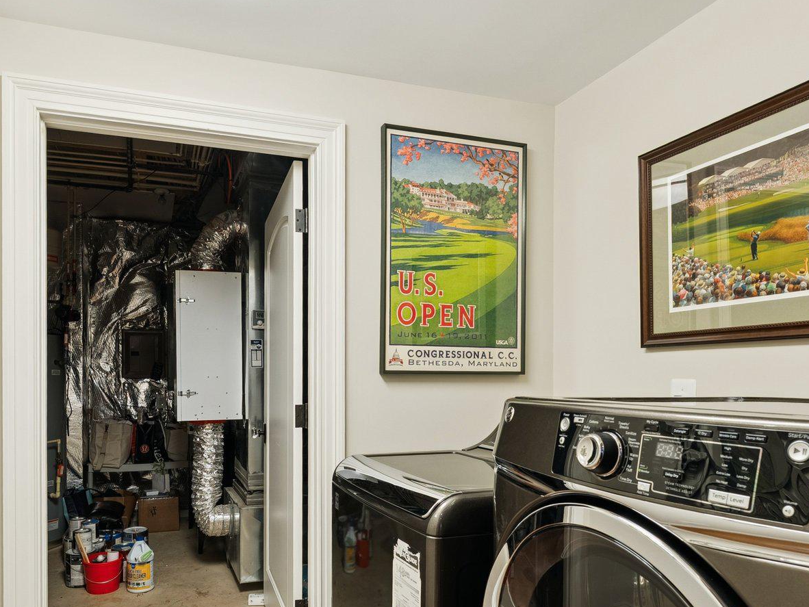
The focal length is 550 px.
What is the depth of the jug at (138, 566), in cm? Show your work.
Edges: (138, 539), (140, 593)
True span ≈ 31.2 cm
Span in pixels = √((140 - 138)² + (593 - 539)²) = 54 px
Depth = focal length · true span / span in pixels = 550 · 31.2 / 54 = 317.8 cm
